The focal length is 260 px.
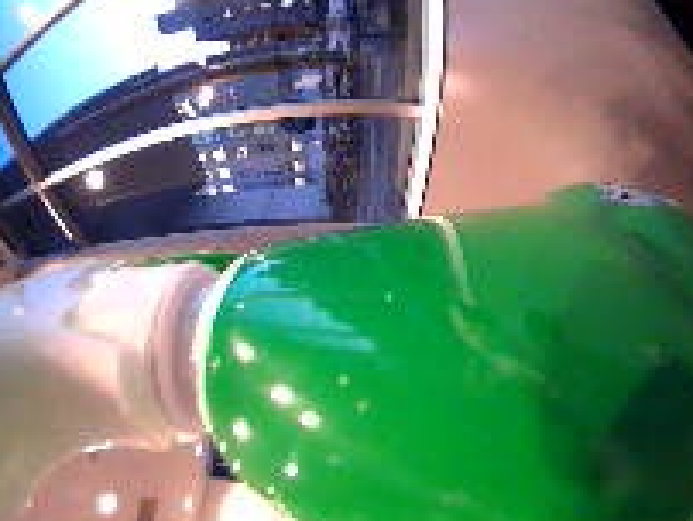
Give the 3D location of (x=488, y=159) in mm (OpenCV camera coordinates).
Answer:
(171, -124, 294)

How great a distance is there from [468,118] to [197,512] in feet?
25.41

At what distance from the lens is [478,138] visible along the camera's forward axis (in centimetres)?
31.1

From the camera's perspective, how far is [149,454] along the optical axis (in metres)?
3.02

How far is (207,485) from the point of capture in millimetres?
4344

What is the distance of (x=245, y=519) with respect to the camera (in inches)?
149.45

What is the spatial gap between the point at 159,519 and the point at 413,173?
6.68 meters

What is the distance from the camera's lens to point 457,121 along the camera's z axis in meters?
0.36

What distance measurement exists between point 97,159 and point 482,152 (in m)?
2.27

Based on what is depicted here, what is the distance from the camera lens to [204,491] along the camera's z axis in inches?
163.34

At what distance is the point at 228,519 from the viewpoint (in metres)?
3.70

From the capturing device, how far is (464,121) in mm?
338

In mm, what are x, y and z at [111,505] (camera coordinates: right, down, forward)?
(-3449, 3638, 1717)

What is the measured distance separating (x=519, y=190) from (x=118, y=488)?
542.2 cm

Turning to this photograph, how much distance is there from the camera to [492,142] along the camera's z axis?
28.3 cm

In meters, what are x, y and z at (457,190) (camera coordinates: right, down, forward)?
(0.166, -0.107, 0.382)

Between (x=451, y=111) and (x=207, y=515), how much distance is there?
25.204 feet

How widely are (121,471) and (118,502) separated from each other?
0.56 m
